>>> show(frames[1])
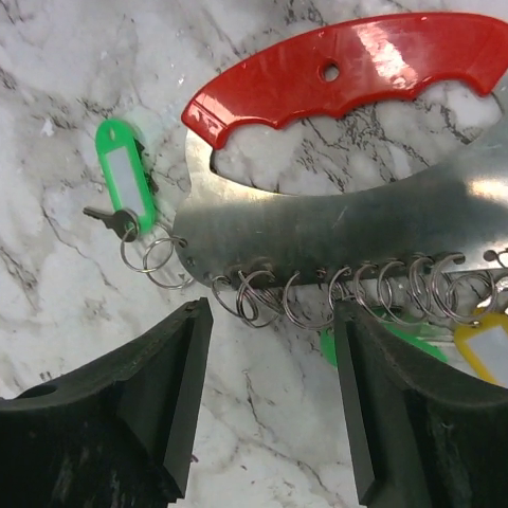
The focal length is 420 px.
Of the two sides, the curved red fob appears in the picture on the right.
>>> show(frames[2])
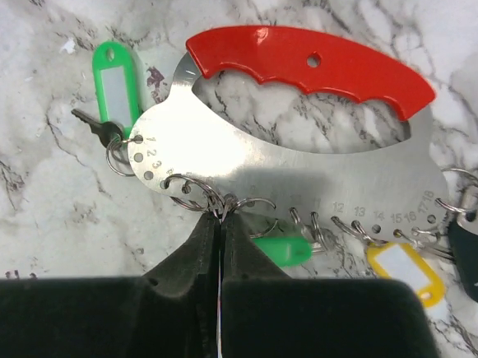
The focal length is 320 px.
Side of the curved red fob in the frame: right.
